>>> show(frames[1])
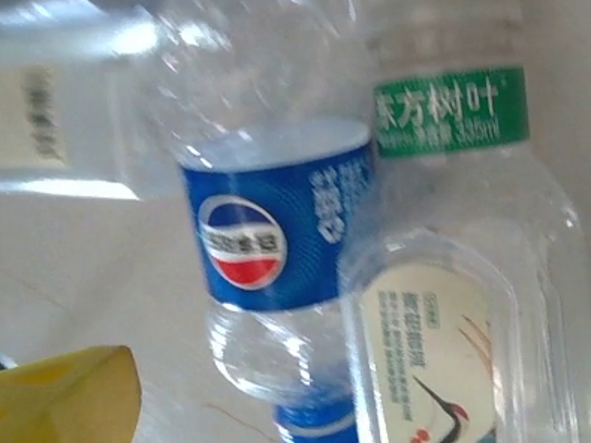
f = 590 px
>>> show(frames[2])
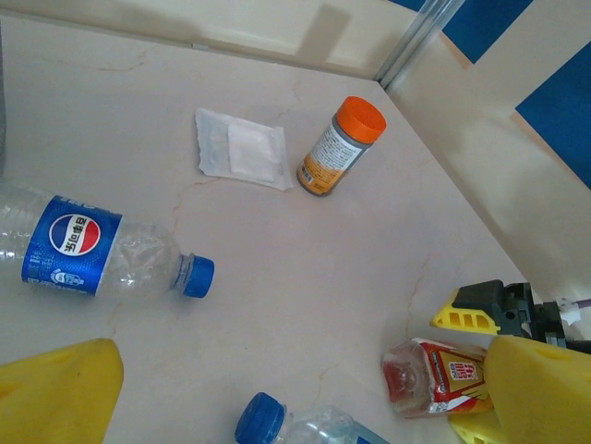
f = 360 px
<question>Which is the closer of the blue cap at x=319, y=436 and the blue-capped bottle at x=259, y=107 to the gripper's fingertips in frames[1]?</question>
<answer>The blue-capped bottle.</answer>
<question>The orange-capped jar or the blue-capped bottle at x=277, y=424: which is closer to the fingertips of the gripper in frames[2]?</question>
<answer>The blue-capped bottle.</answer>
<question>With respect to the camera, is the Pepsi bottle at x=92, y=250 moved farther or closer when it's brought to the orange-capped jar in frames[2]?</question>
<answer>Farther.</answer>
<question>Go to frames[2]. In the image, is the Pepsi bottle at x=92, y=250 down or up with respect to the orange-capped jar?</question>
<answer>Down.</answer>
